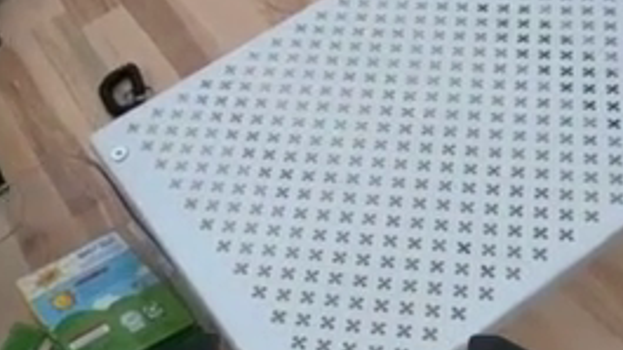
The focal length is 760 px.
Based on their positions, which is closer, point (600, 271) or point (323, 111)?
point (323, 111)

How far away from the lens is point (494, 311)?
1.116ft

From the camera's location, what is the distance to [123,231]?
54.5 centimetres

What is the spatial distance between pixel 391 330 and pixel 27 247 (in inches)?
12.73

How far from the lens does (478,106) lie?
0.41 metres

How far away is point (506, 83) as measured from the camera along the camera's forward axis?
417 millimetres

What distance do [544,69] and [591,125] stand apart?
0.04 meters

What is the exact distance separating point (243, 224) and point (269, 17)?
1.073 feet

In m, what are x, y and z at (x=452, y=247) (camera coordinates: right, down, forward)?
(0.066, 0.035, 0.361)

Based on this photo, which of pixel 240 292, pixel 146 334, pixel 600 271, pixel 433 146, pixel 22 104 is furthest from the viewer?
pixel 22 104

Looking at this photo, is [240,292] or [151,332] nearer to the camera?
[240,292]

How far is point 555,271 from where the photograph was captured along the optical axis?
350mm

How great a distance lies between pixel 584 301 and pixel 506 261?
0.16 metres

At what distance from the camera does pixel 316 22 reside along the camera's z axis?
1.495 feet

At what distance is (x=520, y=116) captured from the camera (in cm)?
40.3

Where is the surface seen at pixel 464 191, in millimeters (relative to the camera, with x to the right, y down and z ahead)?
(74, 9, 379)

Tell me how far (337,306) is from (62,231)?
0.28 m

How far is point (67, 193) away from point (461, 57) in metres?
0.32

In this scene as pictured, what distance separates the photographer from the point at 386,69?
430mm

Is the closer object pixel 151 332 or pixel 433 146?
pixel 433 146

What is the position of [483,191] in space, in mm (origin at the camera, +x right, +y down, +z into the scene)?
(83, 9, 378)

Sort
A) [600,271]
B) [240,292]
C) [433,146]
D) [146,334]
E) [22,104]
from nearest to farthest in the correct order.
[240,292] < [433,146] < [146,334] < [600,271] < [22,104]

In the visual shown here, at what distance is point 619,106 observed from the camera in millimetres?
400
